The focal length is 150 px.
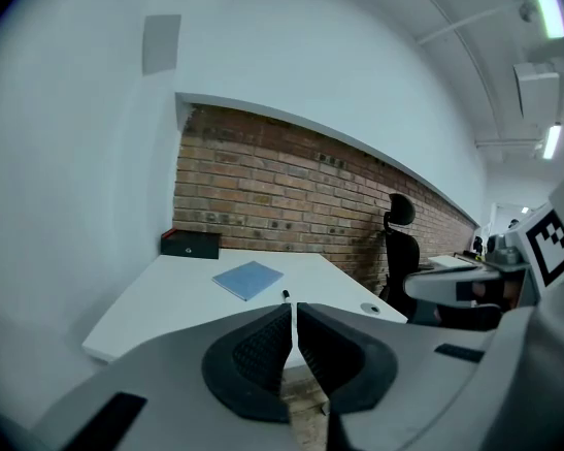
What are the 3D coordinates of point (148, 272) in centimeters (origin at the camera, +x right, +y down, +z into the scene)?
(-43.5, 15.2, 41.4)

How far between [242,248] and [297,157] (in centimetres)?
56.2

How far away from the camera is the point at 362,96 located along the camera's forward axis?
67.2 centimetres

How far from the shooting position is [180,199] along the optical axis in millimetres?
672

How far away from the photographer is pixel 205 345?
52 mm

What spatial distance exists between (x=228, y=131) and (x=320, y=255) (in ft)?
2.73

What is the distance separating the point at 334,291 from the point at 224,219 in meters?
0.59

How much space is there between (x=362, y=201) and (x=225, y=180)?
33.72 inches

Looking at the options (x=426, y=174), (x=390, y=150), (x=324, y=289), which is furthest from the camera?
(x=426, y=174)

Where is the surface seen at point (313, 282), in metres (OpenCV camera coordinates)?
(0.120, 0.217, 0.565)

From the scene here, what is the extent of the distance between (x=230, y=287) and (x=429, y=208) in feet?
6.39

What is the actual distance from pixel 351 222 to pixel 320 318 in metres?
0.99

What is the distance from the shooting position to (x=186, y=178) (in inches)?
26.11

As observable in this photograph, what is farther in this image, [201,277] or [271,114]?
[271,114]

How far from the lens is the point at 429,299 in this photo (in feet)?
0.36

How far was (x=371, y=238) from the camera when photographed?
105.2cm

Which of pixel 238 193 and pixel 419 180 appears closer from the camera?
pixel 238 193

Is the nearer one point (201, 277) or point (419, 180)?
point (201, 277)

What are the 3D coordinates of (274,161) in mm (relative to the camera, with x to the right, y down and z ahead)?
(-39, -329, 769)

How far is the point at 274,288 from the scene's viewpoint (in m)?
0.49

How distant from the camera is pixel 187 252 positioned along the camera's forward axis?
58.4 centimetres

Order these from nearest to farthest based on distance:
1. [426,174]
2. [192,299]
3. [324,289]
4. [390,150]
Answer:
1. [192,299]
2. [324,289]
3. [390,150]
4. [426,174]

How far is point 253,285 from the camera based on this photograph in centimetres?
48.4
